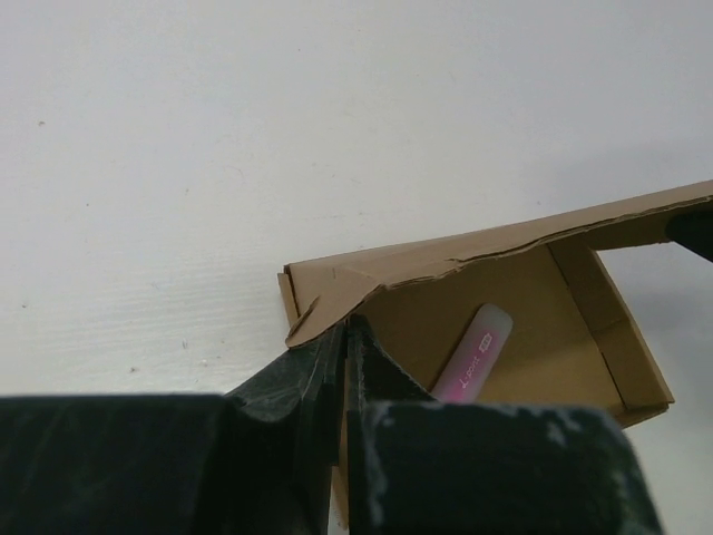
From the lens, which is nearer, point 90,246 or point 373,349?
point 373,349

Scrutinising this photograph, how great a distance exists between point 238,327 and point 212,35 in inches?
9.50

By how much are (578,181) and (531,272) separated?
10.8cm

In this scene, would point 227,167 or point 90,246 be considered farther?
point 227,167

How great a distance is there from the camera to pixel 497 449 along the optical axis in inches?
1.26

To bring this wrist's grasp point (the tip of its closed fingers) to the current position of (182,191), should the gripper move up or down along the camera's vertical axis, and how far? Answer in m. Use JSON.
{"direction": "up", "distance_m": 0.066}

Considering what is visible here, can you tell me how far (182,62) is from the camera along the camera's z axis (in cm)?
33.0

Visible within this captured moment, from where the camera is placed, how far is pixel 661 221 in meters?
0.22

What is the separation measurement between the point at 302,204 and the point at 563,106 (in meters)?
0.26

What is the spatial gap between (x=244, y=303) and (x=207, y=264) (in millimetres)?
34

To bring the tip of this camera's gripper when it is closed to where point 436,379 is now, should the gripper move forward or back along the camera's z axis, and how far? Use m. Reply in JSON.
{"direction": "forward", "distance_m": 0.111}

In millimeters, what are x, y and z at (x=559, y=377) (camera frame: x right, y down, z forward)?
(129, 70, 275)

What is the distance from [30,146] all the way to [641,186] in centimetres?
45.4

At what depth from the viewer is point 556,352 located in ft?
0.92

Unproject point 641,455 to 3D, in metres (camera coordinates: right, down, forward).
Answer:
(0.176, 0.117, 0.266)

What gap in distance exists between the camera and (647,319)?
307 mm

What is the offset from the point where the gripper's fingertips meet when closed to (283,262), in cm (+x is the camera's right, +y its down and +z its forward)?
(-4.2, -1.9, 12.8)

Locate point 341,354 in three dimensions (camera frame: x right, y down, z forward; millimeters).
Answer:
(-4, 21, 107)

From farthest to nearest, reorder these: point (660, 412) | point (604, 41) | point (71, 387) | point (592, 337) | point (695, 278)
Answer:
point (604, 41), point (695, 278), point (592, 337), point (660, 412), point (71, 387)

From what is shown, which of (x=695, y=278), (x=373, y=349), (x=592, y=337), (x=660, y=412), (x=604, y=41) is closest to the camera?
(x=373, y=349)

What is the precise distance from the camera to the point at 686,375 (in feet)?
0.97

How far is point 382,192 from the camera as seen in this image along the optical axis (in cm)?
31.2

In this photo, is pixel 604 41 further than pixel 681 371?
Yes

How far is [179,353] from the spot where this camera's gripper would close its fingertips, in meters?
0.14

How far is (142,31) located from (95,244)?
18.2 centimetres

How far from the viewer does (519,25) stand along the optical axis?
1.378 feet

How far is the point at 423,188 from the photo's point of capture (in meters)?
0.32
